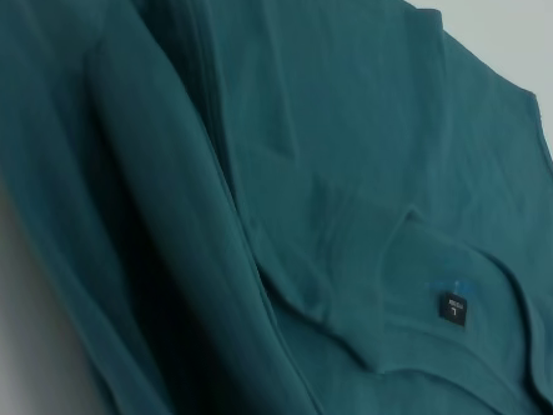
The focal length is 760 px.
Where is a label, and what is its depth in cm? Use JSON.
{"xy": [452, 305], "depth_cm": 37.1}
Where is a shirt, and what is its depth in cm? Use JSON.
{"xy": [325, 183], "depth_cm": 33.3}
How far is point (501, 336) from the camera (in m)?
0.398
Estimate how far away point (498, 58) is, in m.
0.640
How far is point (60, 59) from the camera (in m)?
0.270
